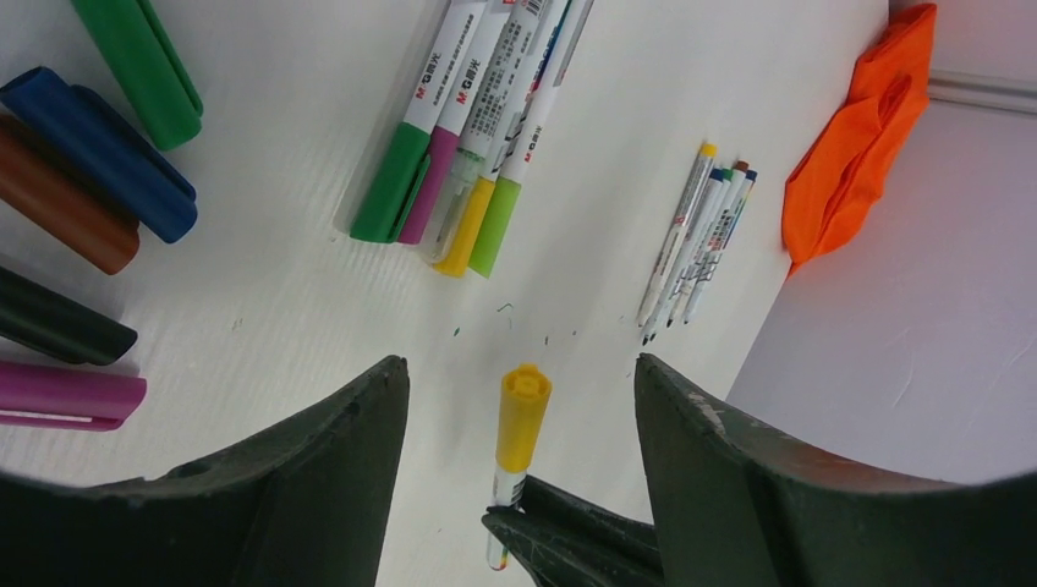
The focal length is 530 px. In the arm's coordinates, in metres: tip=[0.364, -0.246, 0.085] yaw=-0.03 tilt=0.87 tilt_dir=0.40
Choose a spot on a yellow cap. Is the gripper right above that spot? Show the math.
Yellow cap: pixel (524, 384)
Where the gripper would land: (373, 274)
Offset right in the image ~ -0.013 m, ignoring height (the point only appears right of the landing spot because of the viewpoint)
Offset up in the image ~ 0.008 m, ignoring height (the point only appears below the landing spot because of the viewpoint)
Image right, in the arm's axes = (cos(yaw), sin(yaw)) = (cos(-0.03), sin(-0.03)) = (1.000, -0.030)
Image up, in the arm's axes = (-sin(yaw), cos(yaw)) = (0.030, 1.000)
Move = offset right * image right + offset up * image up = -0.013 * (1.000, -0.030) + 0.008 * (0.030, 1.000) = (-0.013, 0.008) m
Target = tip + move = (0.364, -0.246) + (-0.013, 0.008) = (0.351, -0.238) m
Distance to move = sqrt((-0.013)**2 + 0.008**2) = 0.015 m
Lined up (within 0.02 m)? 0.015 < 0.02, so yes
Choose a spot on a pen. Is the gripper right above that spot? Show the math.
Pen: pixel (703, 162)
Where the gripper would land: (373, 274)
Offset right in the image ~ 0.239 m
Offset up in the image ~ -0.013 m, ignoring height (the point only appears above the landing spot because of the viewpoint)
Image right, in the arm's axes = (cos(yaw), sin(yaw)) = (cos(-0.03), sin(-0.03)) = (1.000, -0.030)
Image up, in the arm's axes = (-sin(yaw), cos(yaw)) = (0.030, 1.000)
Move = offset right * image right + offset up * image up = 0.239 * (1.000, -0.030) + (-0.013) * (0.030, 1.000) = (0.239, -0.020) m
Target = tip + move = (0.364, -0.246) + (0.239, -0.020) = (0.603, -0.266) m
Distance to move = sqrt(0.239**2 + (-0.020)**2) = 0.240 m
Lined up (within 0.02 m)? 0.240 >= 0.02, so no
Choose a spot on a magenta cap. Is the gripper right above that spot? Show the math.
Magenta cap: pixel (51, 398)
Where the gripper would land: (373, 274)
Offset right in the image ~ -0.093 m
Offset up in the image ~ 0.008 m, ignoring height (the point only appears below the landing spot because of the viewpoint)
Image right, in the arm's axes = (cos(yaw), sin(yaw)) = (cos(-0.03), sin(-0.03)) = (1.000, -0.030)
Image up, in the arm's axes = (-sin(yaw), cos(yaw)) = (0.030, 1.000)
Move = offset right * image right + offset up * image up = -0.093 * (1.000, -0.030) + 0.008 * (0.030, 1.000) = (-0.093, 0.011) m
Target = tip + move = (0.364, -0.246) + (-0.093, 0.011) = (0.271, -0.235) m
Distance to move = sqrt((-0.093)**2 + 0.011**2) = 0.094 m
Lined up (within 0.02 m)? 0.094 >= 0.02, so no
